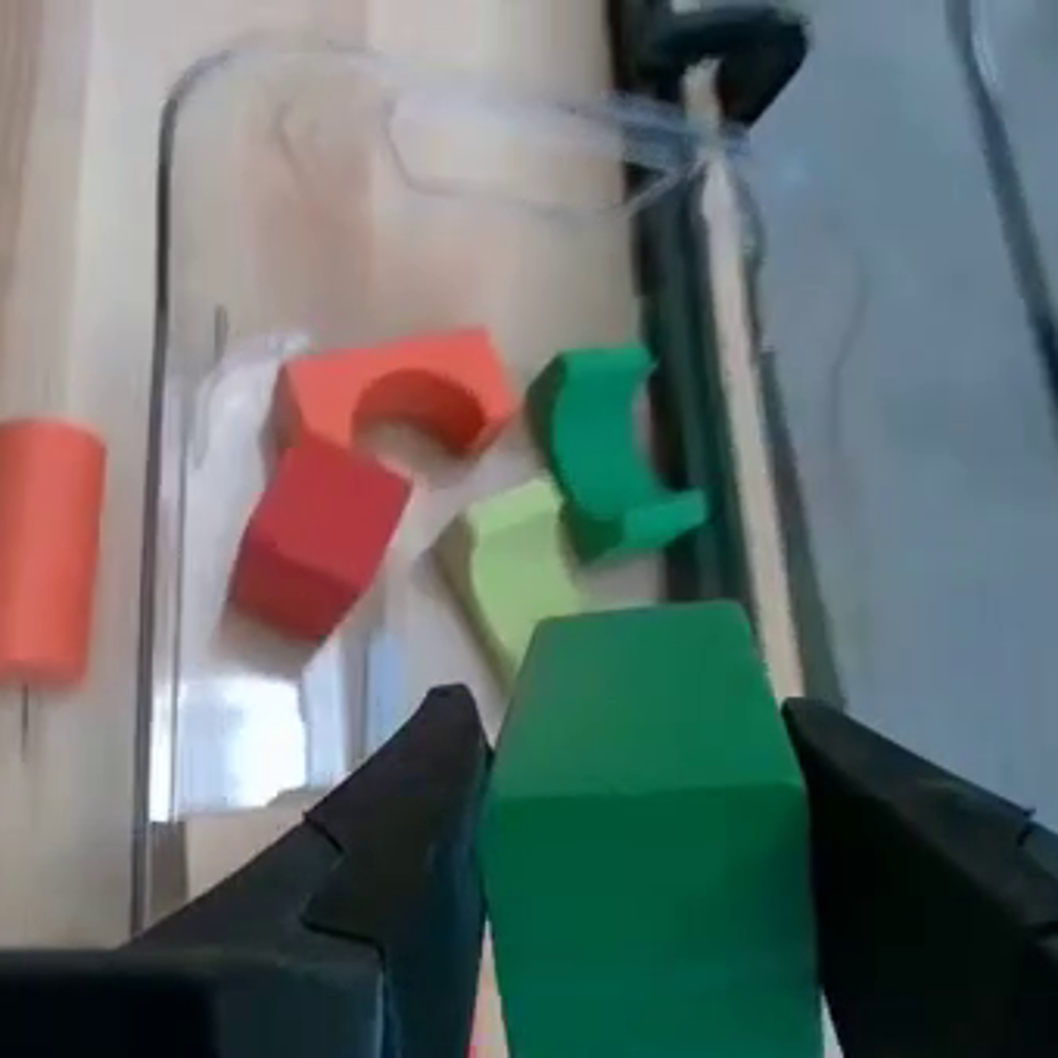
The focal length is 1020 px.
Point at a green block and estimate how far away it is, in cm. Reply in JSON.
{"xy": [645, 807], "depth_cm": 8.8}
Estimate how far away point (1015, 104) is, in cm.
193.1
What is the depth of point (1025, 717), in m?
1.48
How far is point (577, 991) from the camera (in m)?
0.09
